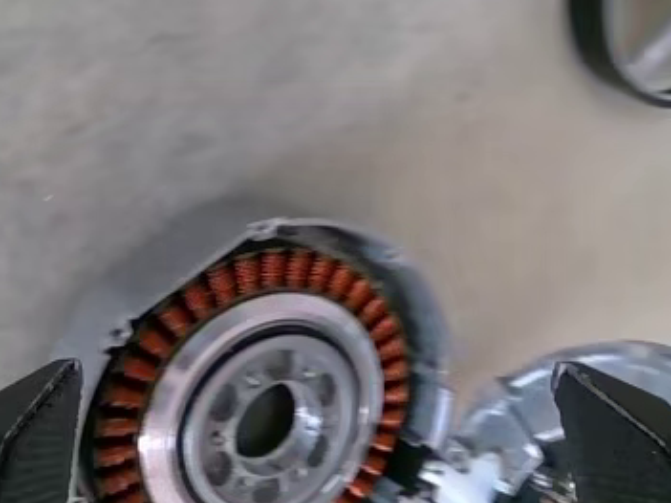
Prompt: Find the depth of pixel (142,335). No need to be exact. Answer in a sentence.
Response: Pixel (142,335) appears at a camera distance of 136 mm.

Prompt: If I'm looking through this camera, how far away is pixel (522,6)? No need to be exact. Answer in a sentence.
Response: From the lens, pixel (522,6) is about 204 mm away.

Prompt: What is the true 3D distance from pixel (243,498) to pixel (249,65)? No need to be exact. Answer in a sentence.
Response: Going straight from pixel (243,498) to pixel (249,65) covers 91 mm.

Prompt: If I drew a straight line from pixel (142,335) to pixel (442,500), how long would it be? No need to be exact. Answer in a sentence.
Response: Pixel (142,335) and pixel (442,500) are 75 mm apart.

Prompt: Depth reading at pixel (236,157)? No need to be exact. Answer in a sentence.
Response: From where the picture was taken, pixel (236,157) is about 165 mm away.

